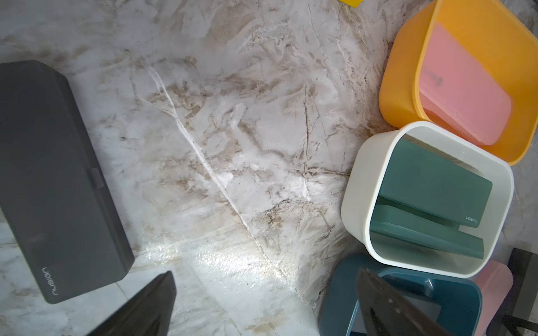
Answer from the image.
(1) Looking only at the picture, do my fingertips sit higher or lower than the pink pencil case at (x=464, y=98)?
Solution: The fingertips are lower in the picture.
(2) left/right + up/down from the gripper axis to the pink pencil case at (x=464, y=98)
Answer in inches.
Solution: You'd move 10.6 in right and 2.3 in up.
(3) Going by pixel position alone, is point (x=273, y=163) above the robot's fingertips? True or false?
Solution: True.
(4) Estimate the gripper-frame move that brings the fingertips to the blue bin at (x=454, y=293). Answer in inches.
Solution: The gripper should go 12.3 in right, 8.5 in down and 5.2 in forward.
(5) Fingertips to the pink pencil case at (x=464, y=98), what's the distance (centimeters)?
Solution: Distance is 34.6 cm.
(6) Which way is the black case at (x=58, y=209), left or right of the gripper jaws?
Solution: Left!
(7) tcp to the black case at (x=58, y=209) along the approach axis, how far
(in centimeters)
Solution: 7.4 cm or so.
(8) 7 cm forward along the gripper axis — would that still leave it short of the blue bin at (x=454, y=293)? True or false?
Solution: true
